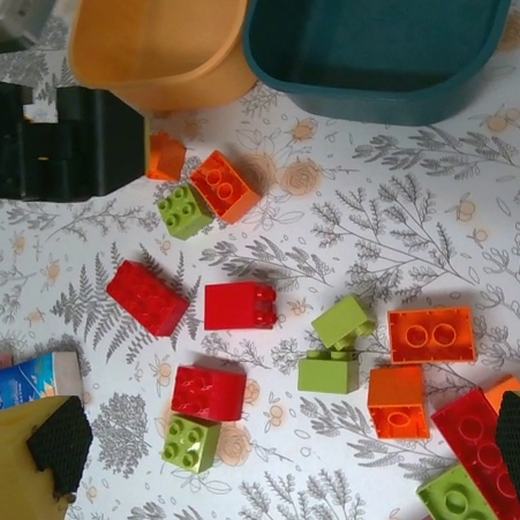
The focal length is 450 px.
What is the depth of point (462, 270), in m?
0.286
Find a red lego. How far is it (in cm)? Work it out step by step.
Location: (137, 289)
Edge pixels: (132, 315), (161, 280)
Size in pixels = sqrt((161 - 132)^2 + (315 - 280)^2) = 45 px
Physical size: about 3.5 cm
Distance = focal length * physical size / size in pixels = 450 * 3.5 / 45 = 35.0 cm
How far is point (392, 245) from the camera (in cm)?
30.5
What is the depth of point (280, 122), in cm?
35.6
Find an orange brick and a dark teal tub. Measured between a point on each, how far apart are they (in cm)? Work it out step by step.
Orange brick: at (396, 407), depth: about 26.0 cm
Dark teal tub: at (368, 44), depth: about 33.8 cm
Difference across the image: about 24.5 cm
Depth difference = 33.8 - 26.0 = 7.8 cm
Straight-line distance = sqrt(difference across the image^2 + depth difference^2) = sqrt(24.5^2 + 7.8^2) = 25.7 cm
